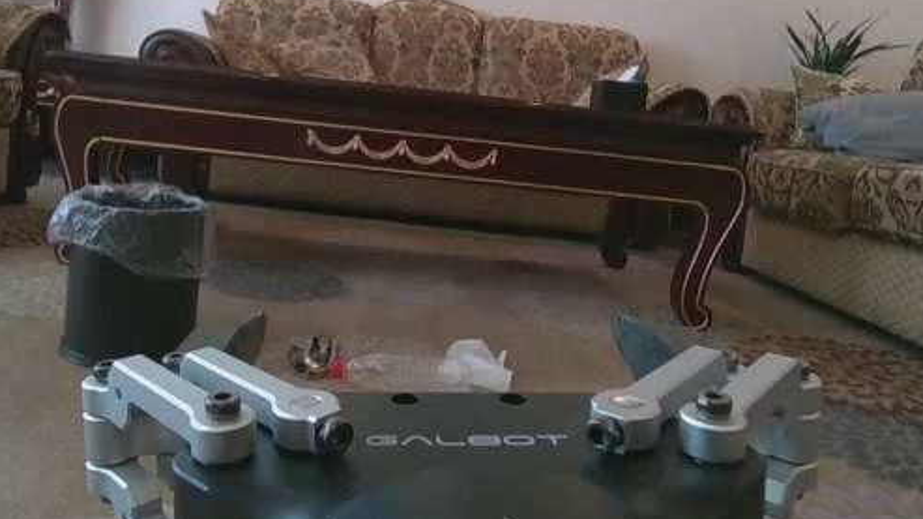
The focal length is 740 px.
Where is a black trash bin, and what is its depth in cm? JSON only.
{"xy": [128, 235], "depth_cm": 116.9}
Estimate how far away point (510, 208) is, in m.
2.967
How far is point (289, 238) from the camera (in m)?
2.431
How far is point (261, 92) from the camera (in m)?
1.774
